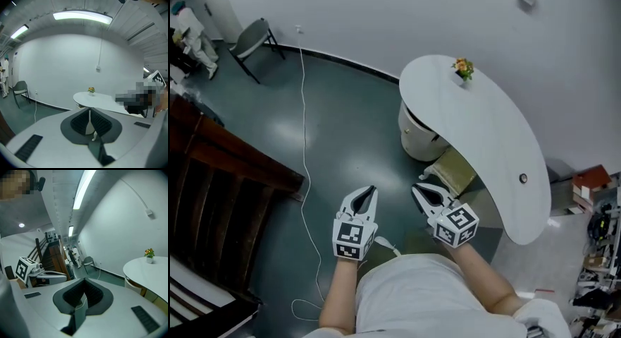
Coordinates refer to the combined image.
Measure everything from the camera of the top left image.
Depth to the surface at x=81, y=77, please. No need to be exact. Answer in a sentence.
The surface at x=81, y=77 lies at roughly 1250 mm from the camera.
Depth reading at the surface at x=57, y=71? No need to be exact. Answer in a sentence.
The distance from the camera to the surface at x=57, y=71 is 1224 mm.
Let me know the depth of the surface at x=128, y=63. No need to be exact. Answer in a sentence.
The z-distance from the camera to the surface at x=128, y=63 is 1232 mm.
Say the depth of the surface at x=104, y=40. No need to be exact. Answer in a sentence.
As far as I can tell, the surface at x=104, y=40 is 1140 mm from the camera.
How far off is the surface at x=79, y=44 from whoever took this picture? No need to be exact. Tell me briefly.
The surface at x=79, y=44 is at a depth of 1156 mm.
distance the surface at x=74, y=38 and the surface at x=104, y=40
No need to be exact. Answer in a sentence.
As the crow flies, the surface at x=74, y=38 to the surface at x=104, y=40 is 918 mm.
